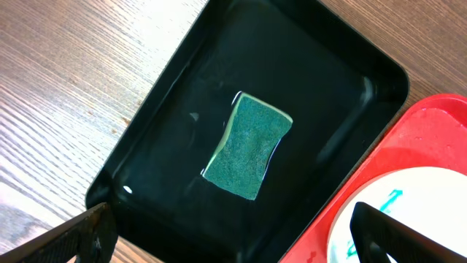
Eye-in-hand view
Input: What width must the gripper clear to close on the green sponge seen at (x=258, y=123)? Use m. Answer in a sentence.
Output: For the green sponge seen at (x=258, y=123), the width is 0.048 m.
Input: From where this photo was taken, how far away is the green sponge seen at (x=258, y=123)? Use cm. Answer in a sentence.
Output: Looking through the camera, the green sponge seen at (x=258, y=123) is about 21.6 cm away.
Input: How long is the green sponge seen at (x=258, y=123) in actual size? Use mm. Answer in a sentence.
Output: The maximum extent of the green sponge seen at (x=258, y=123) is roughly 89 mm.
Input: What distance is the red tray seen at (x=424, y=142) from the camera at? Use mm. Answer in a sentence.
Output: Along the camera's viewing axis, the red tray seen at (x=424, y=142) is 250 mm out.
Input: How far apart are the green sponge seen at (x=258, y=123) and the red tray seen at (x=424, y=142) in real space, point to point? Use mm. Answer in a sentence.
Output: A straight line from the green sponge seen at (x=258, y=123) to the red tray seen at (x=424, y=142) would be 185 mm long.
